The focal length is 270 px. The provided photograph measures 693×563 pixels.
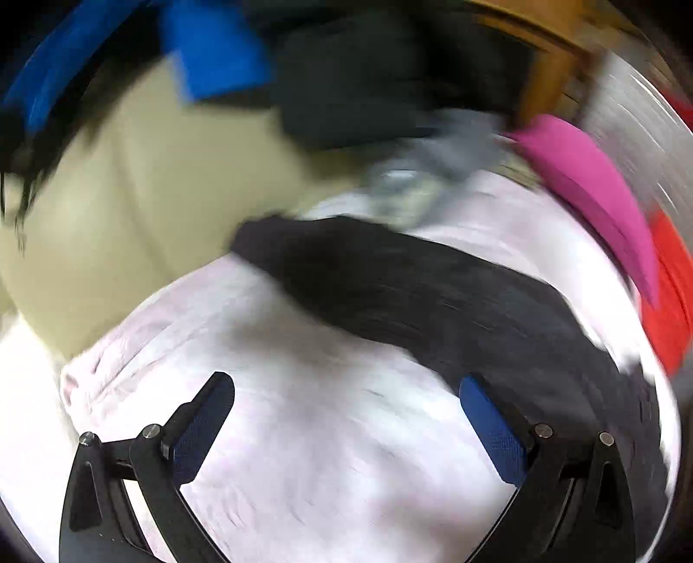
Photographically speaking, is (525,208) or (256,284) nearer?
(256,284)

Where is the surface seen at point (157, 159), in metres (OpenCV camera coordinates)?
(-0.147, -0.108, 0.147)

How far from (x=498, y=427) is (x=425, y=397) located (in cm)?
14.2

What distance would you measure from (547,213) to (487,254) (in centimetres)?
16.8

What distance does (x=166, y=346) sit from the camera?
18.5cm

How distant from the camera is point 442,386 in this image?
0.211 metres

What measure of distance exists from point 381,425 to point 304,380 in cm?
7.0

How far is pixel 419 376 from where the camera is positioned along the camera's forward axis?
214 mm

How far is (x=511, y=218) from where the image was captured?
37.4 cm

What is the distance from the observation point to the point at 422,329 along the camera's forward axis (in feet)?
0.713

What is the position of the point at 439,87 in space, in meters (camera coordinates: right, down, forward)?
(0.120, -0.268, 0.245)

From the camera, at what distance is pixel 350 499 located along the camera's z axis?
14.8 centimetres

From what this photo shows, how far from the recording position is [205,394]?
0.084m

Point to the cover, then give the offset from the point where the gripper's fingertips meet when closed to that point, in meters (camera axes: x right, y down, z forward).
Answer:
[325, 455], offset (-0.014, 0.079, 0.036)

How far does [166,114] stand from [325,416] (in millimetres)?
269

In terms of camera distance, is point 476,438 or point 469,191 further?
point 469,191

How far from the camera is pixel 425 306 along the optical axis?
22.7 cm

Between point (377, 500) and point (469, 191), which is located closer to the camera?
point (377, 500)
